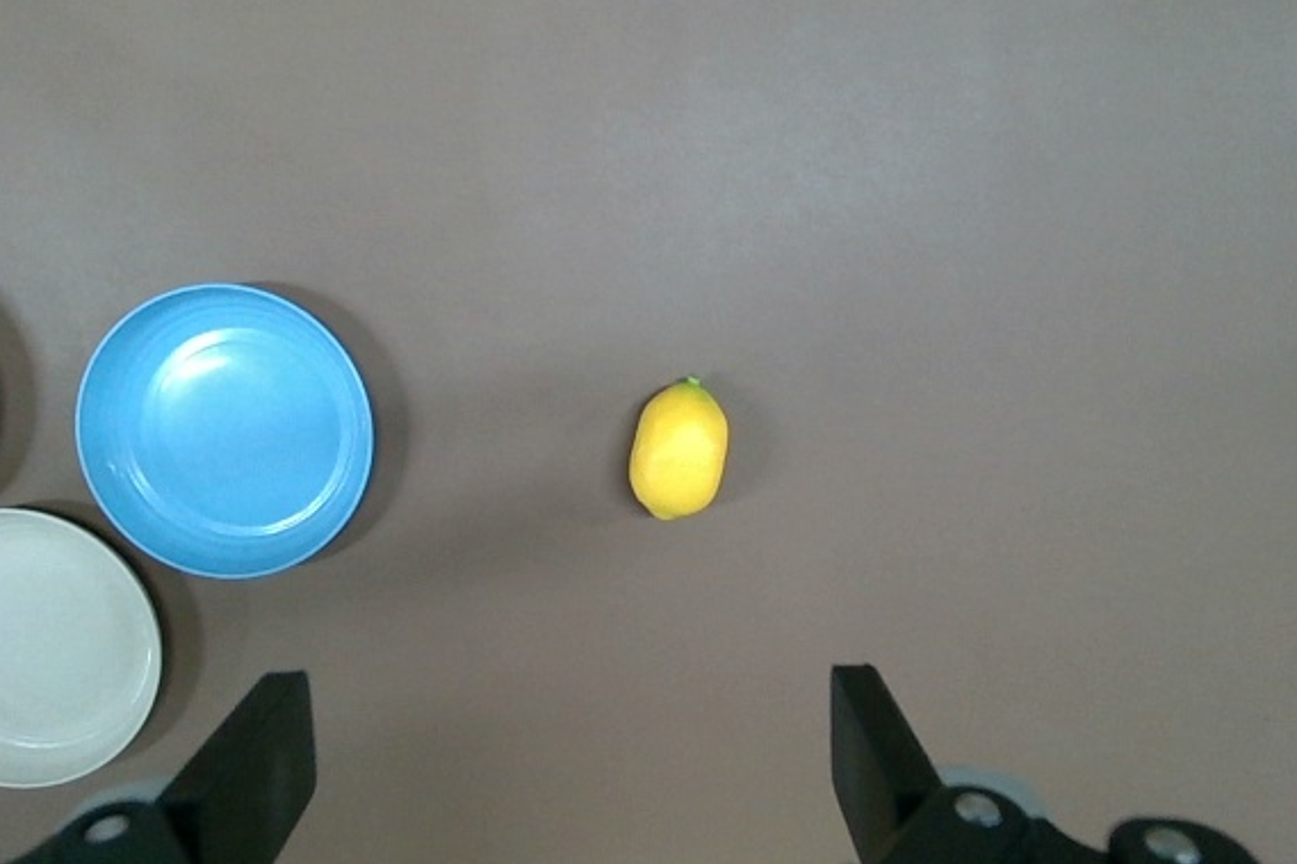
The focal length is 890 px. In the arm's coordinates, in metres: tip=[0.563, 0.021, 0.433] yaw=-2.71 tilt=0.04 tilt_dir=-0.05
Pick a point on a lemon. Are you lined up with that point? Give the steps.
Lemon: at (680, 447)
Where the gripper would land: (630, 383)
Offset right in the picture ≈ 0.032 m
Offset up in the picture ≈ -0.031 m
Picture right, in the arm's axes = (cos(yaw), sin(yaw)) = (cos(-2.71), sin(-2.71)) = (-0.908, -0.418)
Picture up, in the arm's axes = (-sin(yaw), cos(yaw)) = (0.418, -0.908)
Move = offset right · picture right + offset up · picture up = 0.032 · (-0.908, -0.418) + (-0.031) · (0.418, -0.908) = (-0.042, 0.015) m
Goal = tip + move = (0.563, 0.021) + (-0.042, 0.015) = (0.521, 0.036) m
Length of the move = √((-0.042)² + 0.015²) = 0.045 m
Lined up (within 0.02 m)? 0.045 ≥ 0.02, so no
